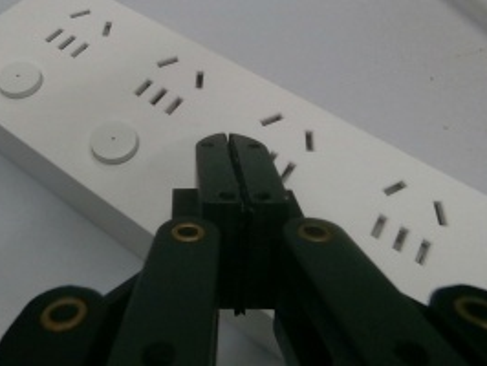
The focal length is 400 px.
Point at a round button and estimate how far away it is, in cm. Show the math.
Pixel: (114, 143)
Endpoints: (90, 142), (138, 142)
Apparent span = 138 - 90 = 48 px
Actual span ~ 1.4 cm
Distance from the camera = focal length * actual span / apparent span = 400 * 1.4 / 48 = 11.7 cm
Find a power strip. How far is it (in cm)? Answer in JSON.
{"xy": [183, 110], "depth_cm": 13.0}
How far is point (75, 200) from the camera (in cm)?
13.3
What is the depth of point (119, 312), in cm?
6.4
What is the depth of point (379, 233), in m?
0.111
